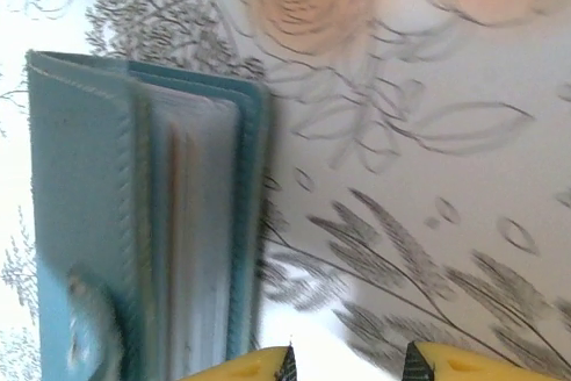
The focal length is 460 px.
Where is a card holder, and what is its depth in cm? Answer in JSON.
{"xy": [131, 135], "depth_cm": 7.9}
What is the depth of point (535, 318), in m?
0.078
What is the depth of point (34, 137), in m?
0.100
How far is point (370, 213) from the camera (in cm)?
9.4
